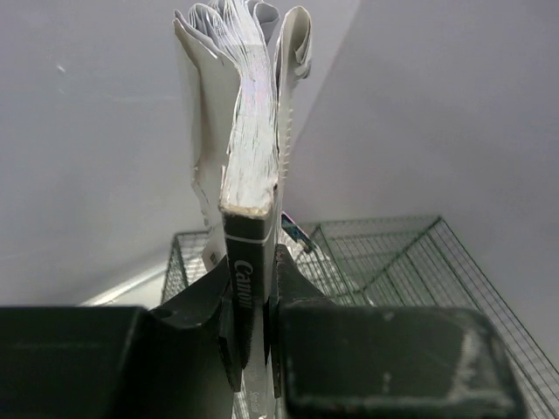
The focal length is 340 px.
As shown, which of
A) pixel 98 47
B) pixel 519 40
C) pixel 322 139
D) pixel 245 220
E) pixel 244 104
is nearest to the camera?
pixel 245 220

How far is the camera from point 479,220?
0.495 meters

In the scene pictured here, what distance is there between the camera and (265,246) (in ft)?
0.259

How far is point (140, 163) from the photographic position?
16.83 inches

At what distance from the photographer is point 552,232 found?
17.24 inches

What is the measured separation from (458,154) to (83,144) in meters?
0.477

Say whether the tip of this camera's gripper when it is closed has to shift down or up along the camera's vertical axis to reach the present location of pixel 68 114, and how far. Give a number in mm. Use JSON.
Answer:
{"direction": "up", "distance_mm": 109}

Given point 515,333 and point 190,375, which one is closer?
point 190,375

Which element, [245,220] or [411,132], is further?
[411,132]

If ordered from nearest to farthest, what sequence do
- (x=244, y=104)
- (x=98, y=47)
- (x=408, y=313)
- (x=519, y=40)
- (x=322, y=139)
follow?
(x=408, y=313), (x=244, y=104), (x=98, y=47), (x=519, y=40), (x=322, y=139)

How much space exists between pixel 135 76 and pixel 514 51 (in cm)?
42.9

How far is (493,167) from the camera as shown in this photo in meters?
0.457

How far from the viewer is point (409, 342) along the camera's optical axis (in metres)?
0.032

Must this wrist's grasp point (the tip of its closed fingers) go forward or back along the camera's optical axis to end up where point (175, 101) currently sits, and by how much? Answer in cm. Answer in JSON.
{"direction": "forward", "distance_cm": 24.6}

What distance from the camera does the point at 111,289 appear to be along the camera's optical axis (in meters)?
0.566

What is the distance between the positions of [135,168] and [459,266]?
1.620 feet

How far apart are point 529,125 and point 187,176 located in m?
0.456

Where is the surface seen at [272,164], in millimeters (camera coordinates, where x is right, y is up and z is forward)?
(0, 11, 80)

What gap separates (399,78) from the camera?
19.65 inches

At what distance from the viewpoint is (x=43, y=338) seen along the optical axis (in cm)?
3.2

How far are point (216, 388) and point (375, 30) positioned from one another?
0.550 metres

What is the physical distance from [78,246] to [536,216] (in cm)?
60.7

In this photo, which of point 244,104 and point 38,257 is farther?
point 38,257

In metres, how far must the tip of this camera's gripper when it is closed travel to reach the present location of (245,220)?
0.079

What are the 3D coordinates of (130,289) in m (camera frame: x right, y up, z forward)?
(-0.236, -0.127, 0.566)

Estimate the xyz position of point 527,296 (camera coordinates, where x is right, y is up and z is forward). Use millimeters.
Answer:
(366, -120, 486)

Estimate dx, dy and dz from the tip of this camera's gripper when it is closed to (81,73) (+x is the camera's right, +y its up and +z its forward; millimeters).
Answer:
(-164, 140, 150)
